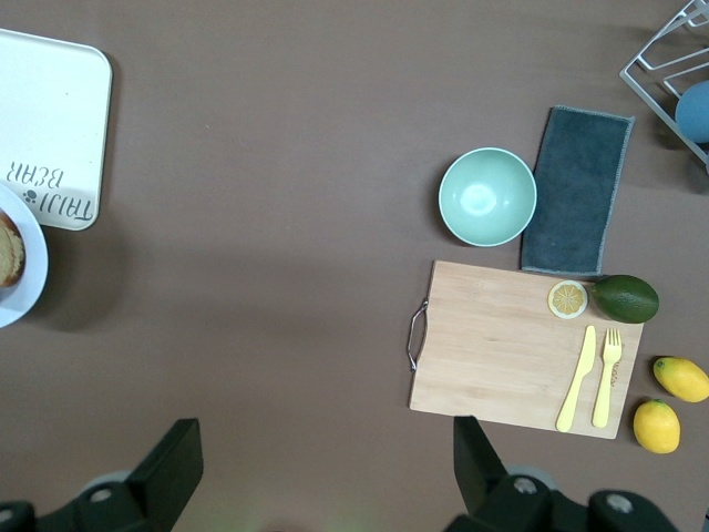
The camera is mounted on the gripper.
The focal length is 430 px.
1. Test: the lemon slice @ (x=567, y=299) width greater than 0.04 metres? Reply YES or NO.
YES
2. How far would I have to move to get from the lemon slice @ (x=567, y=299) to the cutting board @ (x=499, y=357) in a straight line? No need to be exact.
approx. 0.13 metres
